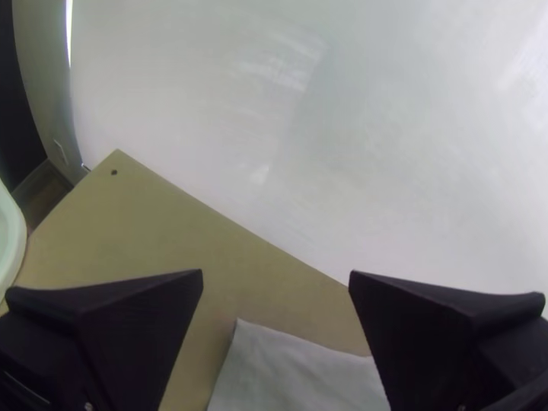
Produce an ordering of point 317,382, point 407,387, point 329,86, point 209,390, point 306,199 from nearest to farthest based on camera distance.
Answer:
1. point 407,387
2. point 209,390
3. point 317,382
4. point 329,86
5. point 306,199

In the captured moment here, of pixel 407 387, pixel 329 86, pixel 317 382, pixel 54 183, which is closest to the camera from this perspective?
pixel 407 387

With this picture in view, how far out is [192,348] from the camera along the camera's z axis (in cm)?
16.9

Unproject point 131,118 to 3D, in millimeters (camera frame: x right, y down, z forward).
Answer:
(-250, -154, 395)

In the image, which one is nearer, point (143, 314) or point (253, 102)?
point (143, 314)

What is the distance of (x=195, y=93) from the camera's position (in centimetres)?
30.6

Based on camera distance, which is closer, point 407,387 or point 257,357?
point 407,387

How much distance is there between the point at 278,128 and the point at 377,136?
0.366 ft

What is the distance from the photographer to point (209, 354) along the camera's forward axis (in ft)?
0.560

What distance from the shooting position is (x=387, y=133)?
0.786 ft

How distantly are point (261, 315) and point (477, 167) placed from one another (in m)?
0.256

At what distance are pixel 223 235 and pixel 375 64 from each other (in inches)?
8.20

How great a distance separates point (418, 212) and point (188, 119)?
32.6 cm

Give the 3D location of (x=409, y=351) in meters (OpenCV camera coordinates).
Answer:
(0.042, 0.044, 0.063)

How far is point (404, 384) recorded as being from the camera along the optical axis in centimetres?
6.3

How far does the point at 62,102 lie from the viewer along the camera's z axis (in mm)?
491

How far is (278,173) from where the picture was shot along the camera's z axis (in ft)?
1.110

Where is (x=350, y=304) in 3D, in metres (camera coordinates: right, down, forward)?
(0.072, 0.093, 0.229)

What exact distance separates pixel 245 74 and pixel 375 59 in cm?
13.9

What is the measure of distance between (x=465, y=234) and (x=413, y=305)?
285 mm

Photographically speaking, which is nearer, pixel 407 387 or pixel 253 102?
pixel 407 387

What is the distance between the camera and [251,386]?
16.5 centimetres

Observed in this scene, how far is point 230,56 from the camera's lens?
0.828ft
